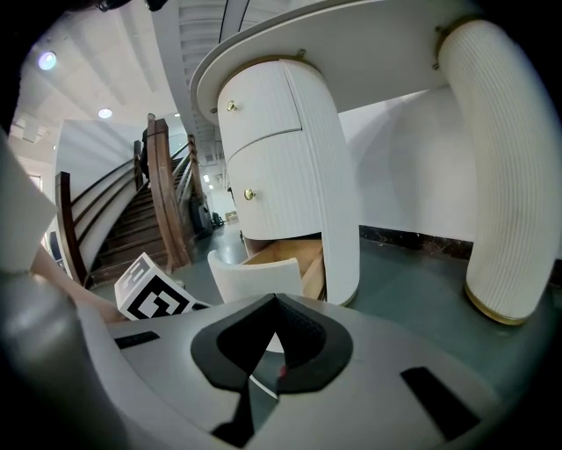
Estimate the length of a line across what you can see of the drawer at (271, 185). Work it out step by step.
Actual span ≈ 21.9 cm
Opposite edges: (264, 139), (281, 237)
Span in pixels = √((281 - 264)² + (237 - 139)²) = 99 px
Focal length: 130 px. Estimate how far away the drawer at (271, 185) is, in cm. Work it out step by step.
Depth = focal length × actual span / span in pixels = 130 × 21.9 / 99 = 28.8 cm
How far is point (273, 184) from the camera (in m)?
0.273
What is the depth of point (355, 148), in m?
0.703
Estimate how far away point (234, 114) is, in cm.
25.6
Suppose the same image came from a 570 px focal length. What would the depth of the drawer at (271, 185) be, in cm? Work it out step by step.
Depth = focal length × actual span / span in pixels = 570 × 21.9 / 99 = 126.1 cm
